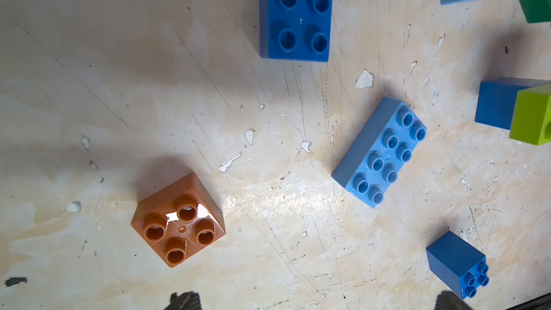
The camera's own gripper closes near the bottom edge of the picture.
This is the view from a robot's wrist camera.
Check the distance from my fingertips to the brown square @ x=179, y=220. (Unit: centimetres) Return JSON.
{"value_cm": 7.7}
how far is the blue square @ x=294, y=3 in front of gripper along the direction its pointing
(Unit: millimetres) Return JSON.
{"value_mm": 68}
